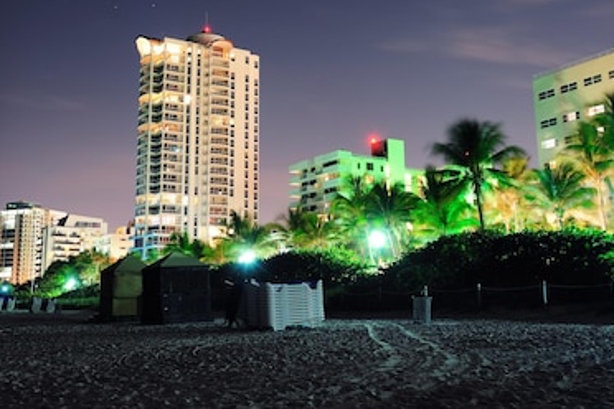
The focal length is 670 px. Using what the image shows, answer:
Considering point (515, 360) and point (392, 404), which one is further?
point (515, 360)

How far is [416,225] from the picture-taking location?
48.8 metres

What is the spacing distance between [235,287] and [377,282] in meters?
13.2

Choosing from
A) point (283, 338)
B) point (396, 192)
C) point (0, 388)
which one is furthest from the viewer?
point (396, 192)

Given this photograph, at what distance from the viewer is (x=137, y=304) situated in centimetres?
2710

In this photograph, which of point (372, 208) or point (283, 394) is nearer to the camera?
point (283, 394)

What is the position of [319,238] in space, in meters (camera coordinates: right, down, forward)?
(1.18, 3.15, 62.84)

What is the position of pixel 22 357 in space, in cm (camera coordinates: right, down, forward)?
(-508, 271, 1214)

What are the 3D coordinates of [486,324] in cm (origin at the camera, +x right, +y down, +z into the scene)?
(480, 319, 1796)

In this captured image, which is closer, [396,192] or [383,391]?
[383,391]

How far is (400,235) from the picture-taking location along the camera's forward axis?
53.6 meters

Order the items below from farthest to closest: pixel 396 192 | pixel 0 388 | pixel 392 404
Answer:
pixel 396 192
pixel 0 388
pixel 392 404

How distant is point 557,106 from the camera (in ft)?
246

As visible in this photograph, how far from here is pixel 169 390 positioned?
7.57m

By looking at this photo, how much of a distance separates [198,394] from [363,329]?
34.5 feet

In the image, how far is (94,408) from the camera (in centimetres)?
662

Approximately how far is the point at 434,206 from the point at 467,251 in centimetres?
1545

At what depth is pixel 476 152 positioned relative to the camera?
127 ft

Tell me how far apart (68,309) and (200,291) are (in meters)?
35.2

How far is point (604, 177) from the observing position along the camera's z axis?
47089mm

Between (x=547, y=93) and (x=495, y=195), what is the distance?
31.6m

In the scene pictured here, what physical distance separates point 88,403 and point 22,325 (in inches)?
794

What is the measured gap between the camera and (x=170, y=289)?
75.4 feet
